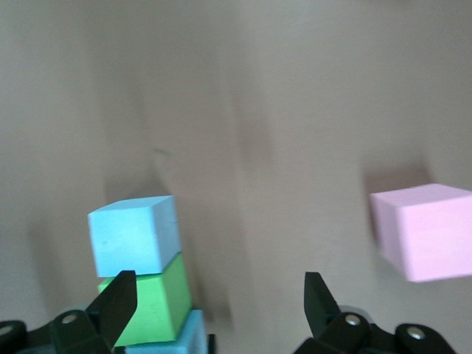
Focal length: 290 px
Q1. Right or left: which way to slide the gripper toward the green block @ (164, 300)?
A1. Easy: left.

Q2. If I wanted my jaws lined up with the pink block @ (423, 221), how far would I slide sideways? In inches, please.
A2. From here, 6.1 inches right.

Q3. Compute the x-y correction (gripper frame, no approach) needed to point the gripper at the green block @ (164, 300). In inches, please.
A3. Move the gripper 2.1 inches left and 2.0 inches down.

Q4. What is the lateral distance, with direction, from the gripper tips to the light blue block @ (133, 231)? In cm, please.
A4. From here, 8.0 centimeters left.

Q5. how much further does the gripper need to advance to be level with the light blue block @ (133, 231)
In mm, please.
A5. About 82 millimeters along the axis.

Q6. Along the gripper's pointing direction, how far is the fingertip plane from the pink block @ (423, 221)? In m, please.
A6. 0.058 meters or so.

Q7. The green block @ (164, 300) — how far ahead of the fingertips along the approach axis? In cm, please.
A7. Around 8.0 centimeters to go.

